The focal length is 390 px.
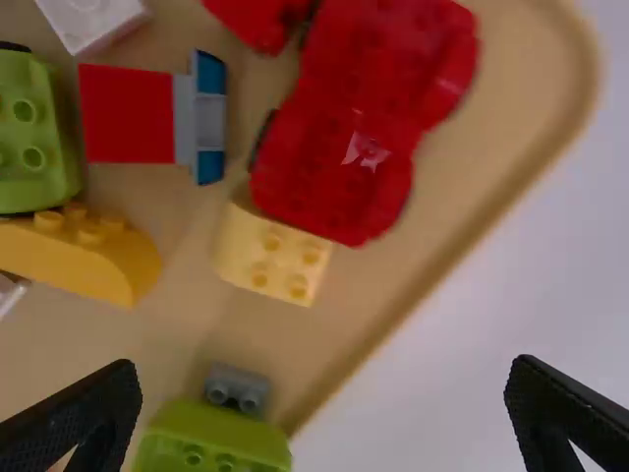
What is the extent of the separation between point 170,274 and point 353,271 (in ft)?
0.290

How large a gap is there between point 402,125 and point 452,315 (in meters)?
0.105

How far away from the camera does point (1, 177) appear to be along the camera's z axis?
14.4 cm

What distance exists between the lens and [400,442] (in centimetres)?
22.2

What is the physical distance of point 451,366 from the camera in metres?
0.206

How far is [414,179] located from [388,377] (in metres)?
0.108

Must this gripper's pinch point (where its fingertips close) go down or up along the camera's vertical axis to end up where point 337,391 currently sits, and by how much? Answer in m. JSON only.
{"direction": "down", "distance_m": 0.044}

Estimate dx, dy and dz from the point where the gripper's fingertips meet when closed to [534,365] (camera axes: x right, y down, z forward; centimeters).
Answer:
(4.6, -0.7, -1.0)

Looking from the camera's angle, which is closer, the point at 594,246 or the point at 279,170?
the point at 279,170

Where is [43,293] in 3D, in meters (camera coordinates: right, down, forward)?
(-0.137, 0.026, 0.187)

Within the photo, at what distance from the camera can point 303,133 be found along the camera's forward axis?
0.458ft

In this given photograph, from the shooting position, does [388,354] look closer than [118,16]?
No

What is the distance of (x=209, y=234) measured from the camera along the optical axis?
0.179 meters

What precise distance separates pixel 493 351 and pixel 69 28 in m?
0.238

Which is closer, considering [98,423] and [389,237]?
[98,423]

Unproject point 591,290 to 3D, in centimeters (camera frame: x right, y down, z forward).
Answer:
(13.6, 2.6, 19.3)

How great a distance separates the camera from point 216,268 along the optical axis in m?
0.172

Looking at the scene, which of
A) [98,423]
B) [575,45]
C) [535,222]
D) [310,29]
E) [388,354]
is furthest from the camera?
[388,354]

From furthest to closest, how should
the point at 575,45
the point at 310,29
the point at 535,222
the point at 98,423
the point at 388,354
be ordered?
the point at 388,354 > the point at 535,222 > the point at 575,45 > the point at 310,29 > the point at 98,423

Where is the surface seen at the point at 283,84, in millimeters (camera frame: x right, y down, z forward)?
(-16, -65, 159)

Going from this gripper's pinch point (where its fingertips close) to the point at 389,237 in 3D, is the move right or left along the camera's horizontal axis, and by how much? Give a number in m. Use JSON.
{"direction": "right", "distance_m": 0.031}

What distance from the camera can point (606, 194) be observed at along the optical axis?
17.8 cm

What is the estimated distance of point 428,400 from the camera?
0.699ft

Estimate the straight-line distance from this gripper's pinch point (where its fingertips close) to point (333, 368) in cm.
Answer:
11.2

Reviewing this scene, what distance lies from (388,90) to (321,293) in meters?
0.098

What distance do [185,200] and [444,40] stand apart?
124 mm

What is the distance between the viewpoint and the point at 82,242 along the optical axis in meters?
0.149
